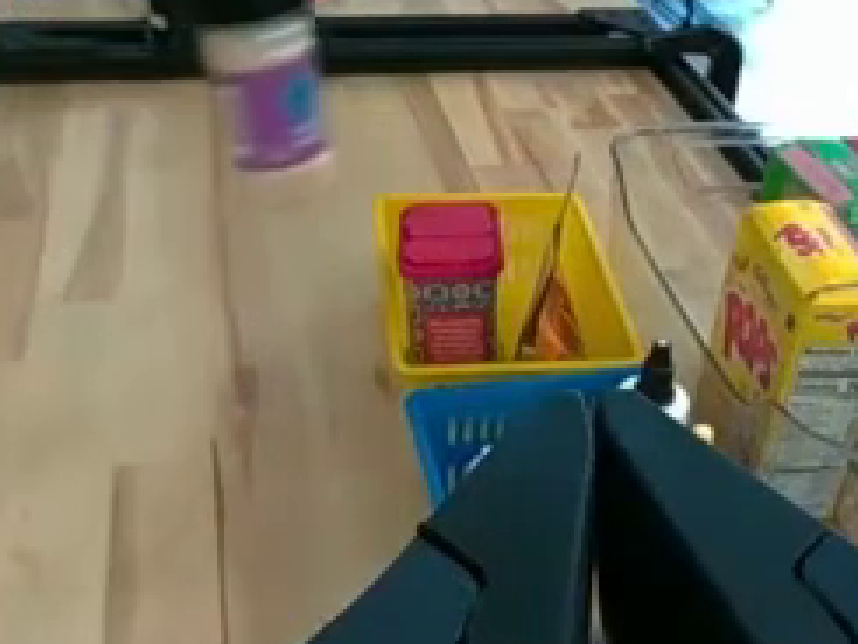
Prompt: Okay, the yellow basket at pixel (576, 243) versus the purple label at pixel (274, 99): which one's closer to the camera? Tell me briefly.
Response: The nearer one is the purple label.

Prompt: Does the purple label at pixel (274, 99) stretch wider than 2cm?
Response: yes

